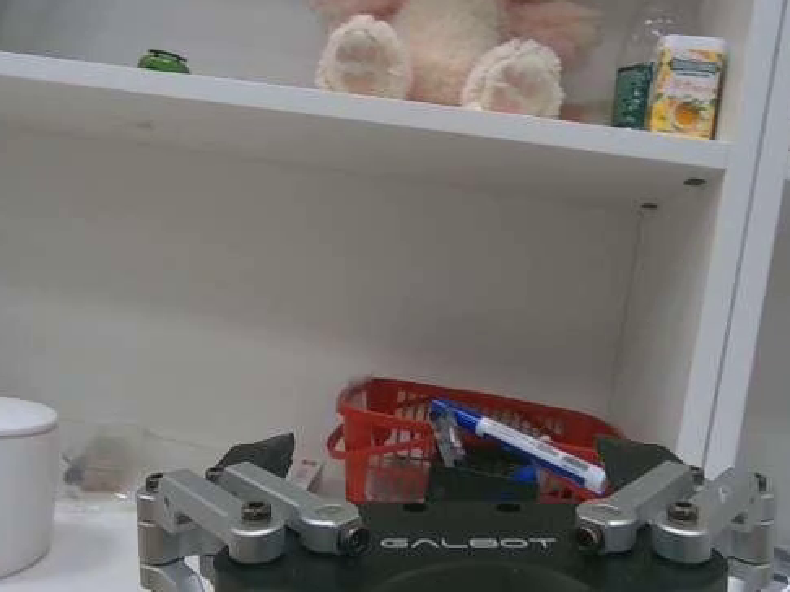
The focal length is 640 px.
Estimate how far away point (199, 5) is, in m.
0.697
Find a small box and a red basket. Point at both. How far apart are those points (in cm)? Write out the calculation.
Small box: at (691, 60), depth ≈ 44.4 cm
Red basket: at (387, 449), depth ≈ 48.8 cm
Difference across the image ≈ 35.6 cm
Depth difference = 48.8 − 44.4 = 4.4 cm
Straight-line distance = √(difference across the image² + depth difference²) = √(35.6² + 4.4²) = 35.9 cm
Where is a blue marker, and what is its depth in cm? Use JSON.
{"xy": [555, 459], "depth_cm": 43.8}
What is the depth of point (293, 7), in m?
0.685
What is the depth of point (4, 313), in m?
0.731
